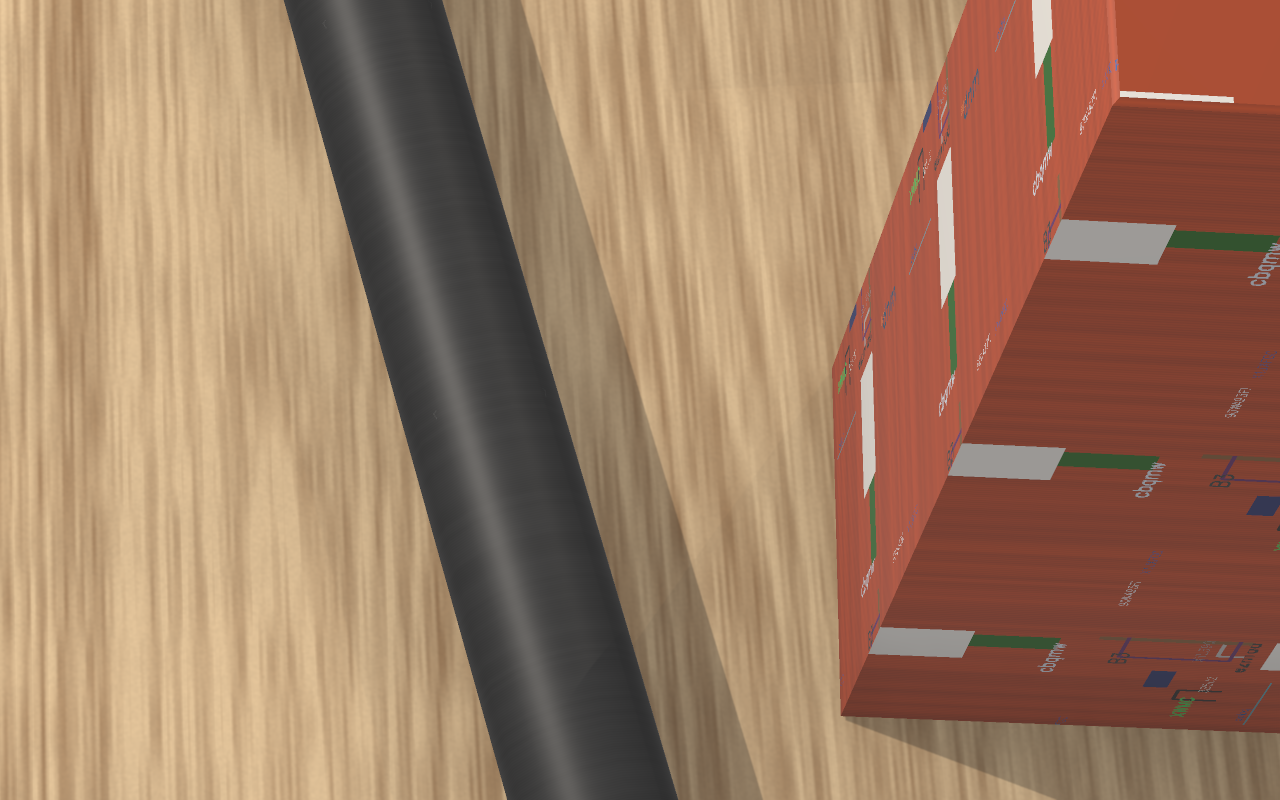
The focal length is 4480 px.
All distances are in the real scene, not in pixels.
### For the log: distance between point [381, 314] and point [454, 127]? A rough figure will do. Write numbers in words.
three centimetres

### If I'm looking through this camera, how far away is point [625, 44]? A rough figure will do. Write numbers in words.
seventy-four centimetres

### Say the depth of point [680, 631]. A rough figure will do. Write numbers in words.
seventy centimetres

### In three-dimensional space, how far apart are point [625, 44] and point [164, 121]? A rough figure will do. Write numbers in words.
eight centimetres

